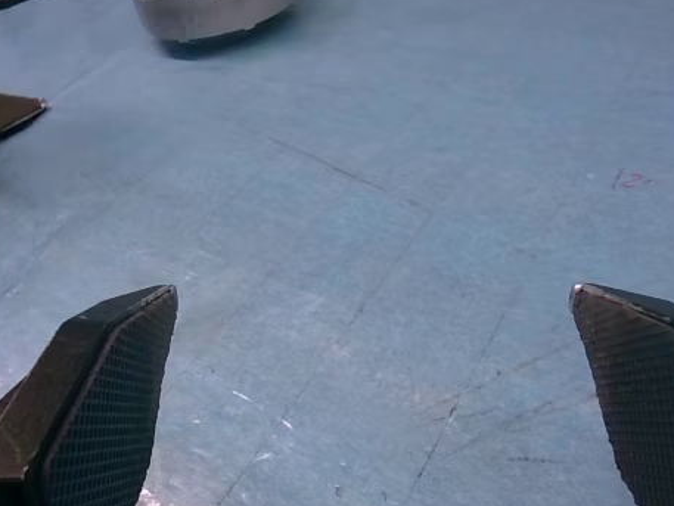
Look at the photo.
How far away from the viewer does pixel (188,80) sit?
About 30.8 cm.
Please tell me the depth of pixel (381,278) as seen from the camera.
About 18.5 cm.
How much farther into the scene does pixel (255,78) lie than pixel (668,366)?
About 21.7 cm.
Depth estimate for pixel (369,372), please.
About 16.1 cm.
